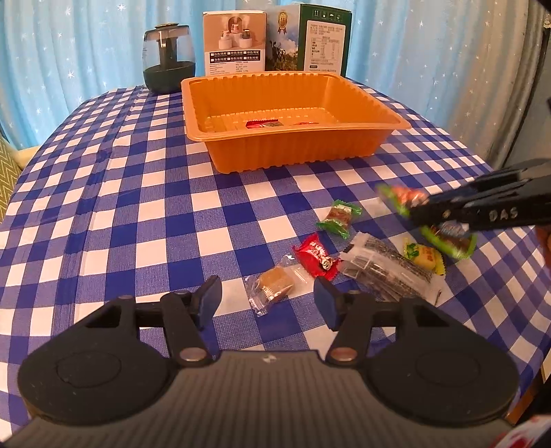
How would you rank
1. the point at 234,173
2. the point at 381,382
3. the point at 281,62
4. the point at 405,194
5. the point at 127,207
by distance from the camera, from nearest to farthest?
the point at 381,382
the point at 405,194
the point at 127,207
the point at 234,173
the point at 281,62

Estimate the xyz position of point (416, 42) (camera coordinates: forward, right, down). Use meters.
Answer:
(0.657, 0.539, -0.639)

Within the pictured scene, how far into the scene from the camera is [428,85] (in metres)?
0.762

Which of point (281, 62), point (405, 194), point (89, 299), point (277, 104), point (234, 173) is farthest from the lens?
point (281, 62)

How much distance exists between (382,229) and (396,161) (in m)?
0.154

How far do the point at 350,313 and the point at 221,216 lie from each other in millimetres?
177

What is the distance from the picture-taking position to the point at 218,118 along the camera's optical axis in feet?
1.266

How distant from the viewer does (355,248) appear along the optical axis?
0.193 metres

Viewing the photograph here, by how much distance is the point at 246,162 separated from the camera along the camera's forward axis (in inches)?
10.94

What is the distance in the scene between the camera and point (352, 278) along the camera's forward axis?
0.190 m

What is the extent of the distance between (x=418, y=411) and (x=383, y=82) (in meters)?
1.018

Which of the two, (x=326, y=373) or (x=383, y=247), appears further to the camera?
(x=383, y=247)

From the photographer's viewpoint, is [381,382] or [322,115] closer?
[381,382]

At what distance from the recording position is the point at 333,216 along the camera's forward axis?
0.744 ft

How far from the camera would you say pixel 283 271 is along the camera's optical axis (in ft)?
0.613

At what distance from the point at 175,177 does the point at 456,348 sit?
0.291 m

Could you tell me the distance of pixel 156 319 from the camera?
83mm

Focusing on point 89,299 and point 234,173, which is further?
point 234,173

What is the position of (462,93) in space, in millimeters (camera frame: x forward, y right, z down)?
(819, 882, -566)

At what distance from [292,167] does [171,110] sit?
0.282 m

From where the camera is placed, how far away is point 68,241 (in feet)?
0.657

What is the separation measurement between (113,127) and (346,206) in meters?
0.403

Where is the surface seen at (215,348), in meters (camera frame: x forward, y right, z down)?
(0.151, -0.035, 0.085)
